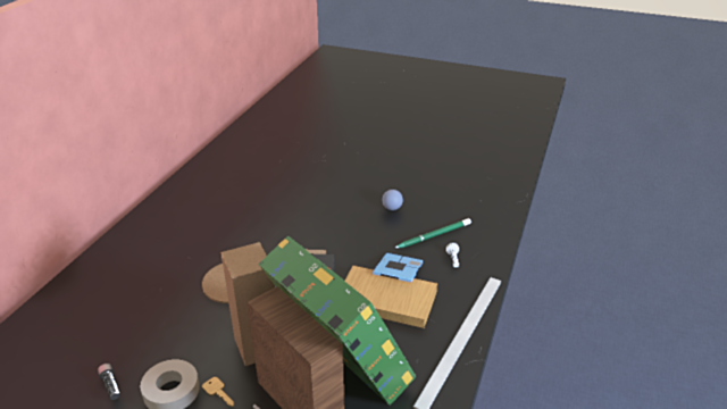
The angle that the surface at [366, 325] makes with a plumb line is 0 degrees.
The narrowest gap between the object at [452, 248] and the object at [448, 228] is 0.042 meters.
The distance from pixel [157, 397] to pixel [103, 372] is 0.089 meters.
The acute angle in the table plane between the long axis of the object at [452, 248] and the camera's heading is 1 degree.
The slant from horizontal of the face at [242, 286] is 90 degrees.
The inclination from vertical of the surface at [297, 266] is 66 degrees.
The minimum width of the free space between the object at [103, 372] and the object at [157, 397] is 0.027 meters.
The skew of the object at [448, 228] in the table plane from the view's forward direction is 61 degrees.
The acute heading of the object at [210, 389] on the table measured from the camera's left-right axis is 45 degrees.
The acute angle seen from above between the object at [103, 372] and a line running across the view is 58 degrees.
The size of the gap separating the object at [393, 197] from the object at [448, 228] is 0.080 meters.
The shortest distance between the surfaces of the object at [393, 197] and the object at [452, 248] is 0.131 meters.
